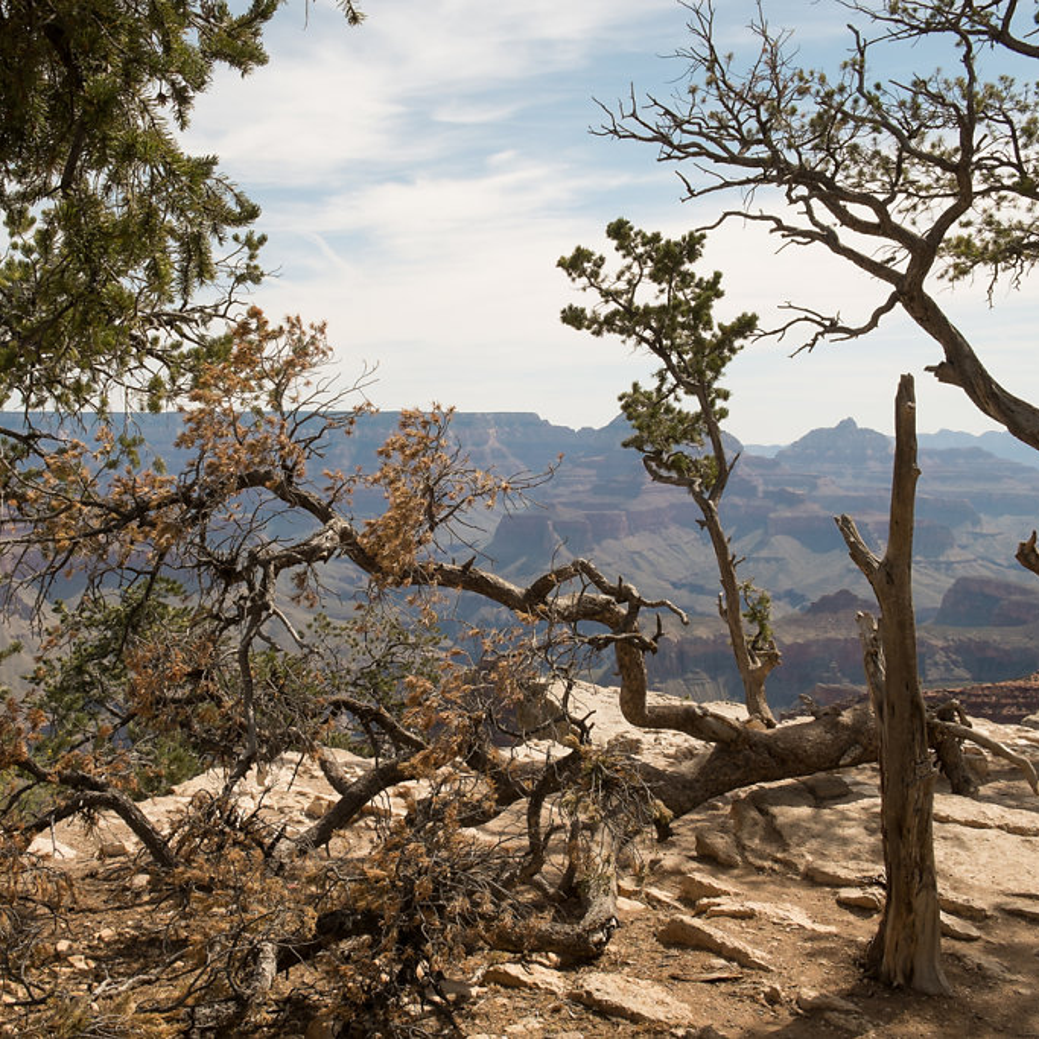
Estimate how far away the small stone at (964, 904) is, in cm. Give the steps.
Opposite edges: (938, 900), (991, 914)
Real size ~ 36.4 cm
Apparent size = sqrt((991 - 938)**2 + (914 - 900)**2) = 55 px
Focal length ~ 930 px
Distance from the camera = focal length * real size / apparent size = 930 * 36.4 / 55 = 615.5 cm
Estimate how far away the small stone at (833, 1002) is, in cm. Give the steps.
Opposite edges: (796, 1004), (860, 1008)
Real size ~ 34.7 cm
Apparent size = sqrt((860 - 796)**2 + (1008 - 1004)**2) = 64 px
Distance from the camera = focal length * real size / apparent size = 930 * 34.7 / 64 = 504.2 cm
